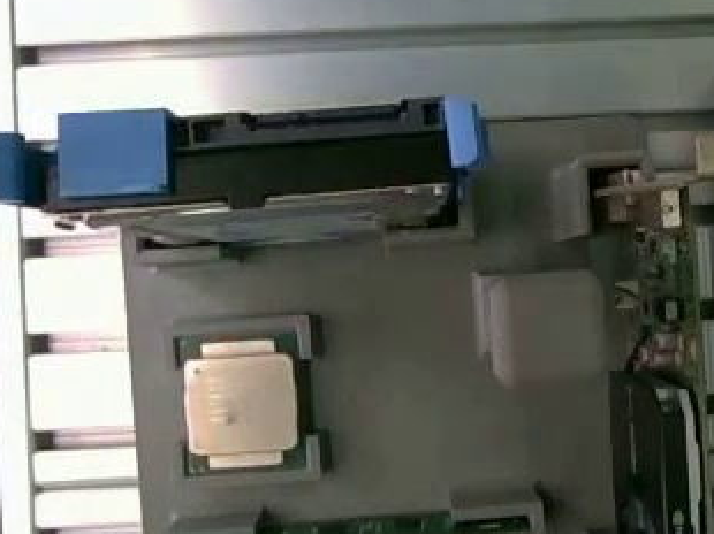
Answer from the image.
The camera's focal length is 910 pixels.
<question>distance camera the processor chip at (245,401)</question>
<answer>I'd estimate 357mm.</answer>
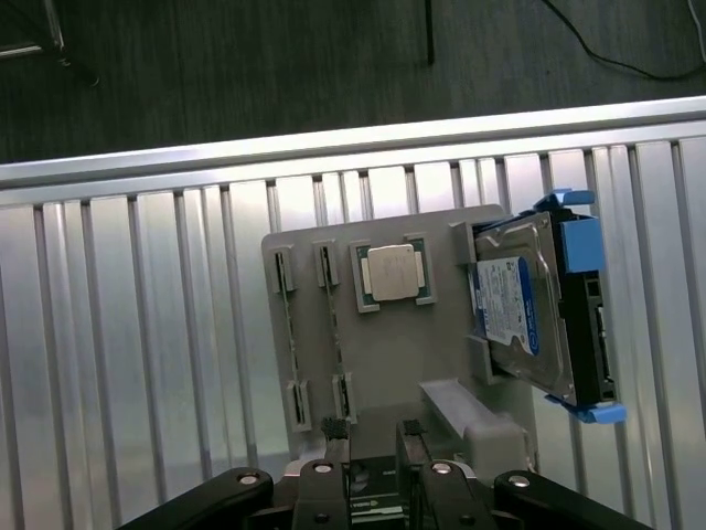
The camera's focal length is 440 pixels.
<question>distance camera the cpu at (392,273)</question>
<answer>I'd estimate 351mm.</answer>
